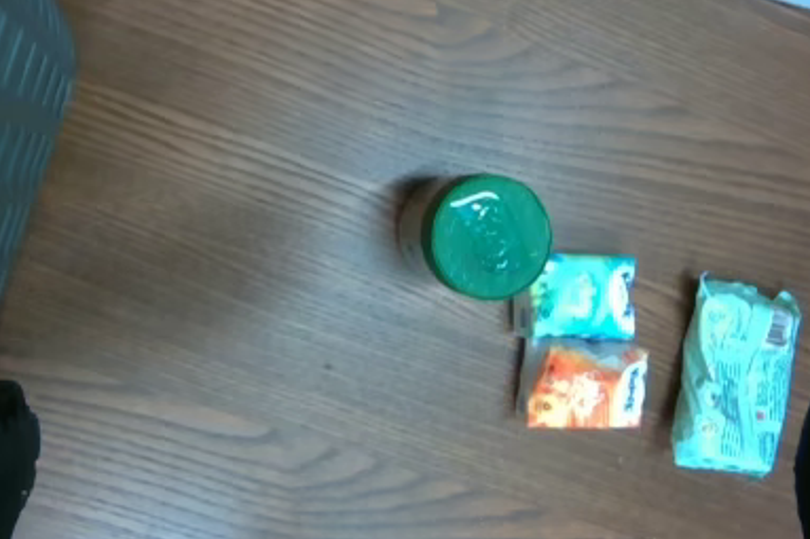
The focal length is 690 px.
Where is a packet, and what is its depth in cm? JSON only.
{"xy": [745, 324], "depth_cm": 44.5}
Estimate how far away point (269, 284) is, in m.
0.420
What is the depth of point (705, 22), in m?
0.473
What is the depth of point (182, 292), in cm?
41.2
